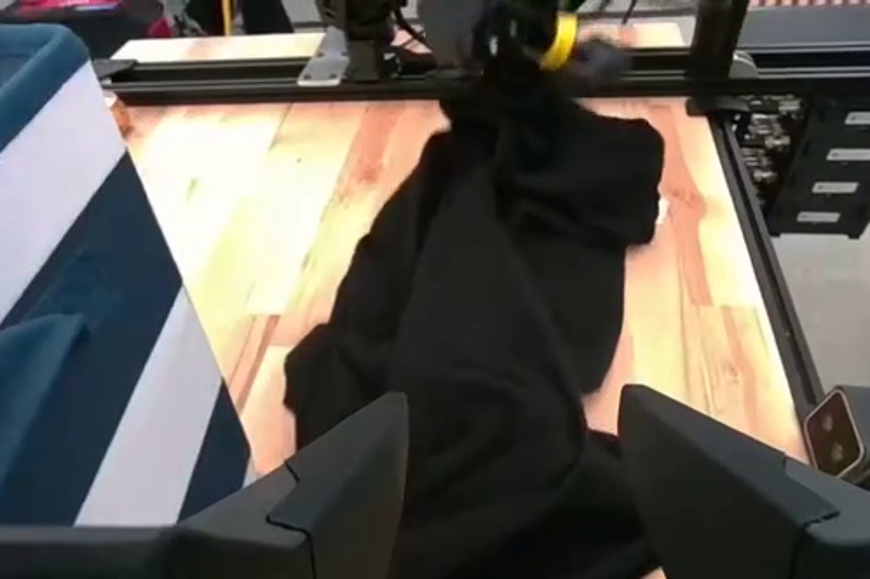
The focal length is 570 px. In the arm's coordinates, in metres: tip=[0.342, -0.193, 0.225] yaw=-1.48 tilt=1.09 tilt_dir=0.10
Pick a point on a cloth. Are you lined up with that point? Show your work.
Cloth: at (504, 299)
Going straight down, the gripper lands: below the picture
Offset right in the picture: about 0.016 m
Offset up in the picture: about 0.205 m
Picture right, in the arm's axes = (cos(yaw), sin(yaw)) = (cos(-1.48), sin(-1.48)) = (0.091, -0.996)
Picture up, in the arm's axes = (-sin(yaw), cos(yaw)) = (0.996, 0.091)
Move = offset right * picture right + offset up * picture up = 0.016 * (0.091, -0.996) + 0.205 * (0.996, 0.091) = (0.206, 0.003) m
Goal = tip + move = (0.342, -0.193) + (0.206, 0.003) = (0.548, -0.190) m
Distance to move = sqrt(0.206^2 + 0.003^2) = 0.206 m
Lined up (within 0.02 m)? 0.206 >= 0.02, so no
